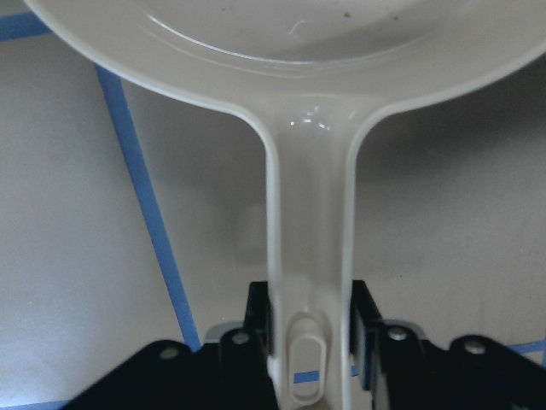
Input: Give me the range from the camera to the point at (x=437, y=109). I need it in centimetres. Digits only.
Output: 20.0
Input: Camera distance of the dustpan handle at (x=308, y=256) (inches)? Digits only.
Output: 6.0
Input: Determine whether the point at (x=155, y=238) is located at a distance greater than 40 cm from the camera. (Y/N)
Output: N.
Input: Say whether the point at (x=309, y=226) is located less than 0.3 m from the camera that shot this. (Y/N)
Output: Y.
